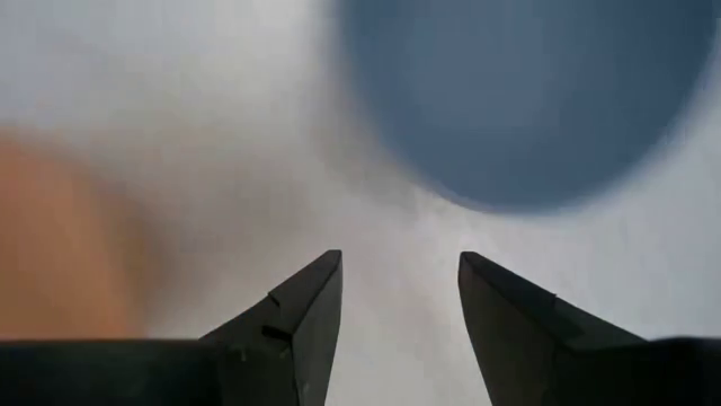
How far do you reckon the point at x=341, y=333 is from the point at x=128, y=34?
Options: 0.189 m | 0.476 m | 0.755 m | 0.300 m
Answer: 0.189 m
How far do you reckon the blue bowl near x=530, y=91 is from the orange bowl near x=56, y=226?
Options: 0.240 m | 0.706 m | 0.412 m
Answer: 0.240 m
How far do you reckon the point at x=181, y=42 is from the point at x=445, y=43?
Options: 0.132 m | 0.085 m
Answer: 0.132 m
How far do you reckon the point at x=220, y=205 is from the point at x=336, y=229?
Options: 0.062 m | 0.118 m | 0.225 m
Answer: 0.062 m
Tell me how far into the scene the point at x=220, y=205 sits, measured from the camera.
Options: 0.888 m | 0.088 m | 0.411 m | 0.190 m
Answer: 0.190 m
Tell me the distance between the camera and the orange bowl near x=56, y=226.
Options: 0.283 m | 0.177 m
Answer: 0.177 m
